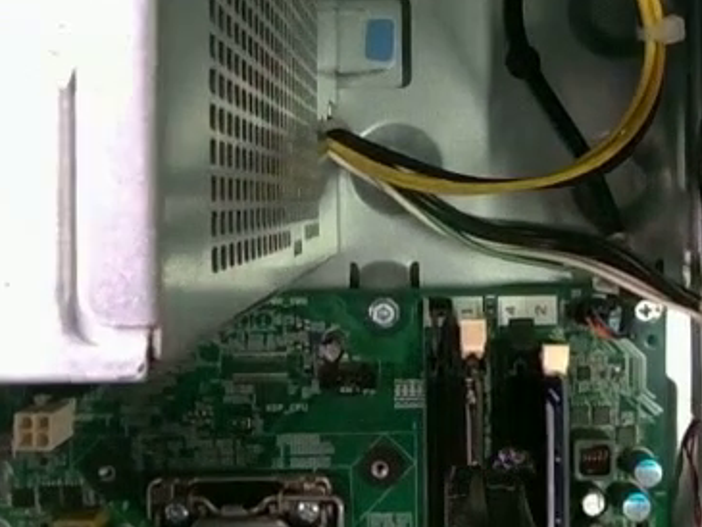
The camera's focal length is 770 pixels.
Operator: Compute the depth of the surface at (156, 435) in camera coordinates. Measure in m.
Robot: 0.221 m.
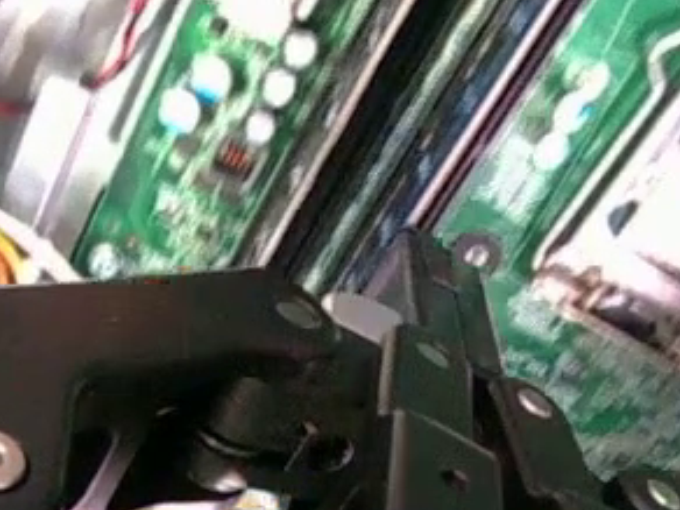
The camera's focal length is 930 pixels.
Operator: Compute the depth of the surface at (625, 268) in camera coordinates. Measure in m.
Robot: 0.207 m.
